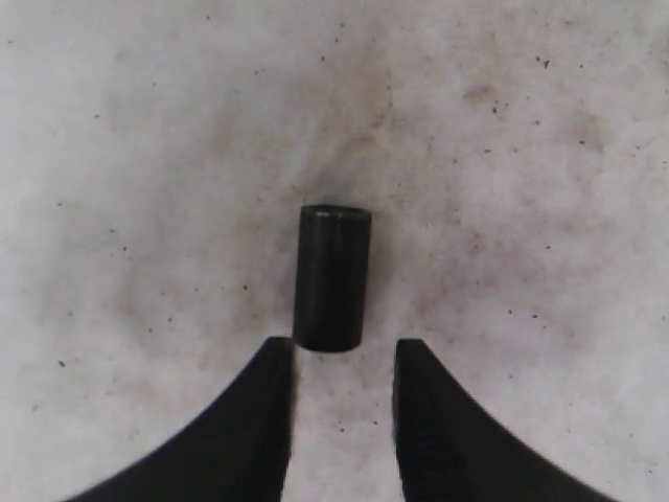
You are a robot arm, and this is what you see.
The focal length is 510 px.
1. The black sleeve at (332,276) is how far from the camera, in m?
about 0.122 m
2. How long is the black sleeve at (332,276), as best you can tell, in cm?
about 3.6 cm
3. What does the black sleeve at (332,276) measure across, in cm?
about 1.8 cm
